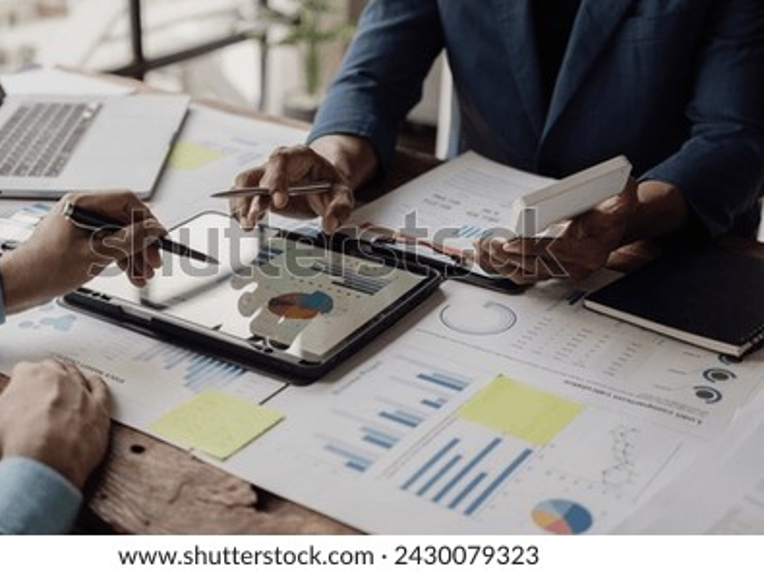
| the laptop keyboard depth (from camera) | 1.55 metres. |
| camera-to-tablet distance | 1.23 metres. |
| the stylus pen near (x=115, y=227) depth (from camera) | 1.23 metres. |
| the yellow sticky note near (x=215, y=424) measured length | 0.09 metres. |
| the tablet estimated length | 0.27 metres. |
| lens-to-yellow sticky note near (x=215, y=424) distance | 1.11 metres. |
